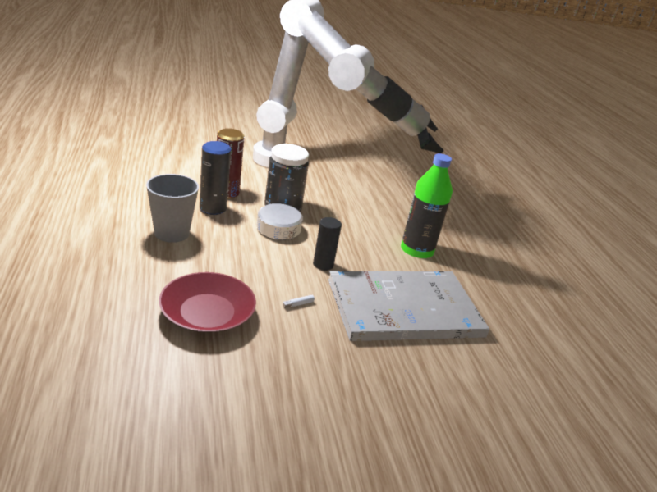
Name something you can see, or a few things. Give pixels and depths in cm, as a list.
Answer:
- jar (287,175): 112.4 cm
- can (214,177): 108.9 cm
- bottle (428,210): 106.7 cm
- book (405,306): 95.4 cm

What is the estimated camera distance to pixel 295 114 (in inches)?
52.74

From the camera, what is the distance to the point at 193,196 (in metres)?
1.00

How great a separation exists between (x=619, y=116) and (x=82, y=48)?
6.219ft

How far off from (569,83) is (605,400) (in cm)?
199.4

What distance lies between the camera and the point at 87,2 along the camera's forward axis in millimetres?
2387

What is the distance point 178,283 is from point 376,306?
1.023ft

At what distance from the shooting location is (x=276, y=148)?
1.14 metres

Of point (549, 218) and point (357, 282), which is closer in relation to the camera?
point (357, 282)

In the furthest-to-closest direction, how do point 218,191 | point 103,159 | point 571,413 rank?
point 103,159
point 218,191
point 571,413

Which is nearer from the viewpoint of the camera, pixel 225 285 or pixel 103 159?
pixel 225 285

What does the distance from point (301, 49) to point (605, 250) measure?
0.77 m

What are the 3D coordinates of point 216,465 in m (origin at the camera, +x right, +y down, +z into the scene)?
(-0.128, 0.250, 0.671)

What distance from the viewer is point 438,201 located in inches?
41.61

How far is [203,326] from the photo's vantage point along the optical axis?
0.86m

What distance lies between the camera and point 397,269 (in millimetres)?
1076

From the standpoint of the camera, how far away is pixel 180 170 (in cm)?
127.0

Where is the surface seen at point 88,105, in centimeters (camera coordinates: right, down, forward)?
(-60.9, -35.7, 149.5)
